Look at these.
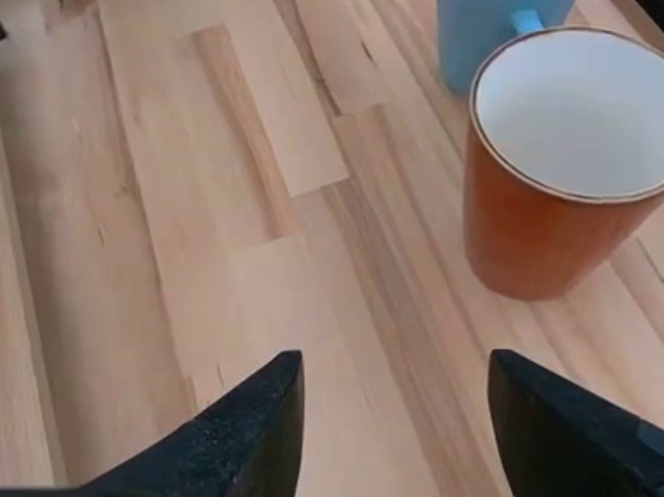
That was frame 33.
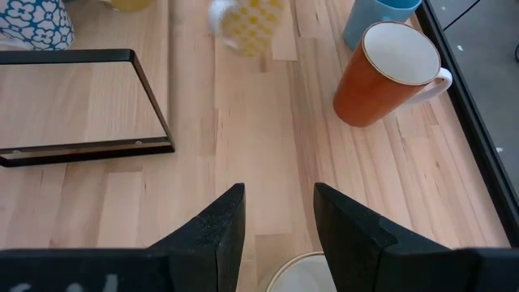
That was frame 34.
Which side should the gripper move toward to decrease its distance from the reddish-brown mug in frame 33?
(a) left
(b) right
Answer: b
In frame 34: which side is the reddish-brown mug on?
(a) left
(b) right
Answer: b
